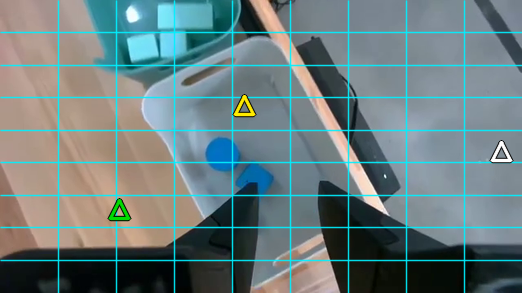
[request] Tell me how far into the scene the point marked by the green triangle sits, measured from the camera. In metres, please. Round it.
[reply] ~0.3 m
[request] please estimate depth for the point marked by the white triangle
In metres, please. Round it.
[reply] ~1.2 m
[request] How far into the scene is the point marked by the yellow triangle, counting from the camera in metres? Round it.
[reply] ~0.3 m
